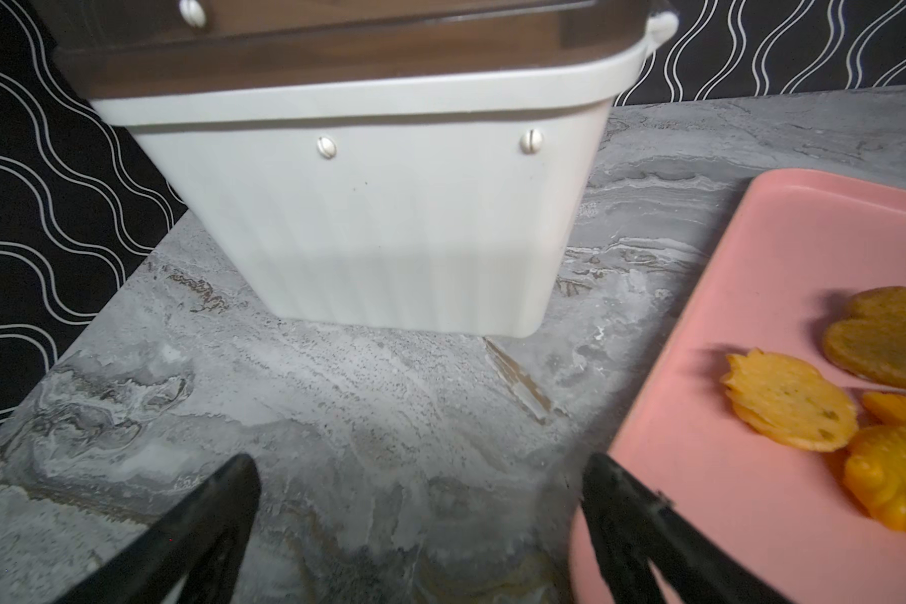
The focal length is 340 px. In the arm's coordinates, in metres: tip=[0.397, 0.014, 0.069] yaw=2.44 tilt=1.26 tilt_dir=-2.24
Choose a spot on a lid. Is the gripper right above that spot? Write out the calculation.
Lid: at (135, 47)
Going straight down, the gripper lands at: (436, 527)
Error right in the image ≈ -0.075 m
Error up in the image ≈ 0.086 m
Image right, in the arm's axes = (cos(yaw), sin(yaw)) = (cos(2.44), sin(2.44)) = (-0.764, 0.645)
Image up, in the arm's axes = (-sin(yaw), cos(yaw)) = (-0.645, -0.764)
Move = error right · image right + error up · image up = -0.075 · (-0.764, 0.645) + 0.086 · (-0.645, -0.764) = (0.002, -0.114) m
Target = tip + move = (0.397, 0.014) + (0.002, -0.114) = (0.399, -0.100) m
Distance to move = √(0.002² + (-0.114)²) = 0.114 m
Lined up (within 0.02 m)? 0.114 ≥ 0.02, so no
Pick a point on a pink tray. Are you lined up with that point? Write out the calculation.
Pink tray: at (817, 242)
Going straight down, the gripper lands at: (436, 527)
Error right in the image ≈ 0.237 m
Error up in the image ≈ 0.128 m
Image right, in the arm's axes = (cos(yaw), sin(yaw)) = (cos(2.44), sin(2.44)) = (-0.764, 0.645)
Image up, in the arm's axes = (-sin(yaw), cos(yaw)) = (-0.645, -0.764)
Move = error right · image right + error up · image up = 0.237 · (-0.764, 0.645) + 0.128 · (-0.645, -0.764) = (-0.264, 0.055) m
Target = tip + move = (0.397, 0.014) + (-0.264, 0.055) = (0.133, 0.069) m
Distance to move = √((-0.264)² + 0.055²) = 0.270 m
Lined up (within 0.02 m)? 0.270 ≥ 0.02, so no
